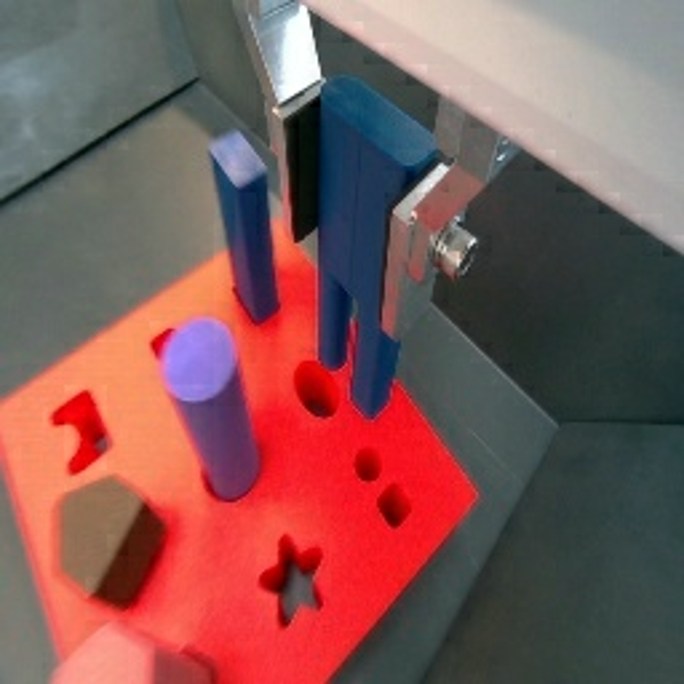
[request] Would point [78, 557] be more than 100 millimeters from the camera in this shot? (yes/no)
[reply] Yes.
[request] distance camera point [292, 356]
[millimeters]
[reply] Maybe 302 millimeters.
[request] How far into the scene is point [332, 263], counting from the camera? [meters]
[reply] About 0.161 meters from the camera.
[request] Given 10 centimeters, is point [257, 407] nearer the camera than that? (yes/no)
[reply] No.
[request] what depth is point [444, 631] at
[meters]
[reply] Maybe 0.277 meters.
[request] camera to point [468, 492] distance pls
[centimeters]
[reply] I'd say 26.6 centimeters.
